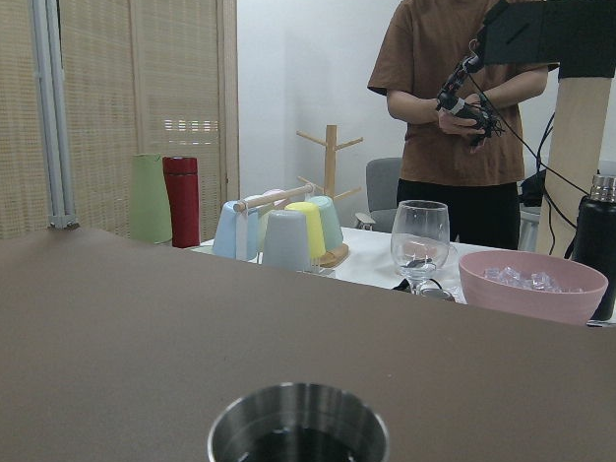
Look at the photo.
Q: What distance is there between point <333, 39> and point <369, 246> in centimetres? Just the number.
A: 173.6
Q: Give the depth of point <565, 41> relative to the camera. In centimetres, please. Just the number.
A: 91.9
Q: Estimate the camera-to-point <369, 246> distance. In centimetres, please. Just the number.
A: 112.4
